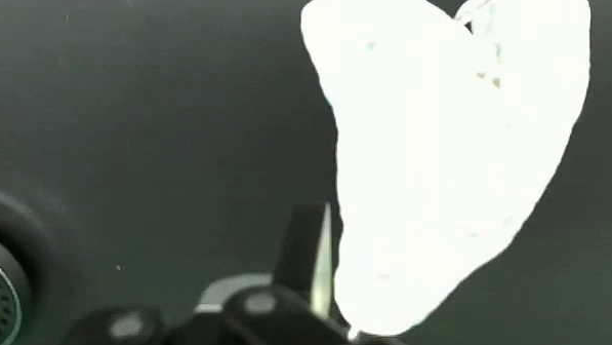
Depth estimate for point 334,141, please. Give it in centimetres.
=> 43.7 centimetres
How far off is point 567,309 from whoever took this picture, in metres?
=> 0.478 metres
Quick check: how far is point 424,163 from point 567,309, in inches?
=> 10.4 inches
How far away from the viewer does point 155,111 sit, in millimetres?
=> 440 millimetres
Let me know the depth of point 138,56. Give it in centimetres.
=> 42.6 centimetres
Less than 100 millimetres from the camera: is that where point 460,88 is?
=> no
